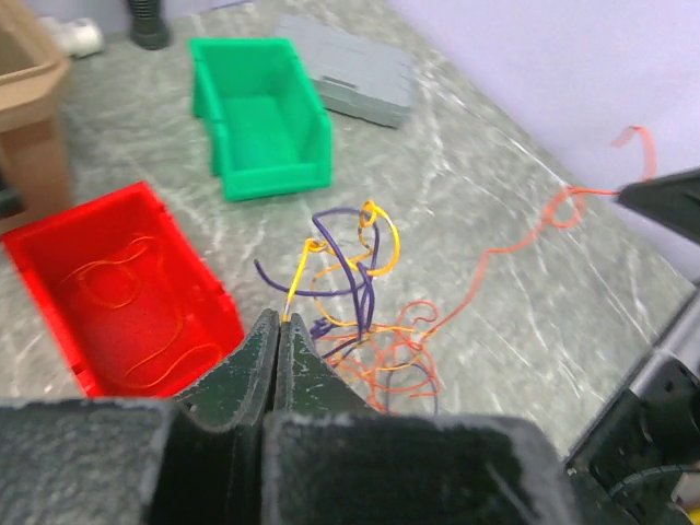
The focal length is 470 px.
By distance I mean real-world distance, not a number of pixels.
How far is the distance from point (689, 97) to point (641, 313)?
0.879 feet

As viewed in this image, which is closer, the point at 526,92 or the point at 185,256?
the point at 185,256

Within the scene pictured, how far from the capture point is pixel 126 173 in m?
0.48

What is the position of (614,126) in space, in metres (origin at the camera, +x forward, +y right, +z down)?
(0.685, 0.361, -0.187)

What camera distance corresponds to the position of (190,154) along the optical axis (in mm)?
515

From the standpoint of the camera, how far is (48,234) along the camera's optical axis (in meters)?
0.34

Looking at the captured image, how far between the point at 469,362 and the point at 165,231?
0.32 metres

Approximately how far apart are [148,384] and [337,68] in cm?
43.7

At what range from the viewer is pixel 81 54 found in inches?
20.65

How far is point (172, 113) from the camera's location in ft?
1.76

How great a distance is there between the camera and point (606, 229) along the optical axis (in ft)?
2.21

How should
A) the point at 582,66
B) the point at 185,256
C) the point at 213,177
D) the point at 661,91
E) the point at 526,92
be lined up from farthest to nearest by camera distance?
the point at 526,92 > the point at 582,66 > the point at 661,91 > the point at 213,177 > the point at 185,256

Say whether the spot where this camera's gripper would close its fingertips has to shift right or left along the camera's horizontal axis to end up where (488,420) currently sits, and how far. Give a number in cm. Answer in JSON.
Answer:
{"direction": "right", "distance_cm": 3.1}

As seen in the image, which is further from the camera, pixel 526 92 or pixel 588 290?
pixel 526 92

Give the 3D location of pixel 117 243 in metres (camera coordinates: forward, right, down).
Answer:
(0.408, -0.210, -0.017)

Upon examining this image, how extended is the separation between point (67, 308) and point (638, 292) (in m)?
0.65

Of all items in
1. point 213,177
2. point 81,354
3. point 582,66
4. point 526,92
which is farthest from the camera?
point 526,92

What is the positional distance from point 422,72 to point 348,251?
0.37 metres

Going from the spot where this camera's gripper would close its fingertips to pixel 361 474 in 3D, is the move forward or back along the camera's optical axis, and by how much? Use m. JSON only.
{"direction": "back", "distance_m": 0.117}

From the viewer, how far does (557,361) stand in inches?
20.88

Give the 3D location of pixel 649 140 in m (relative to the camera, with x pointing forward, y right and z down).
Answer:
(0.662, 0.393, -0.161)

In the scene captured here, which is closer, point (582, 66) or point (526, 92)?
point (582, 66)

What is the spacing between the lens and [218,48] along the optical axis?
506mm

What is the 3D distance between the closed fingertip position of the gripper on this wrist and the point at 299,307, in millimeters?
317

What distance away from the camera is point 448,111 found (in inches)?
27.66

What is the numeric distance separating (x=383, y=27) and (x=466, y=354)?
1.791 ft

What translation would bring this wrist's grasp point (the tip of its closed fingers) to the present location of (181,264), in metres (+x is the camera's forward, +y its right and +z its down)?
(0.235, -0.120, -0.017)
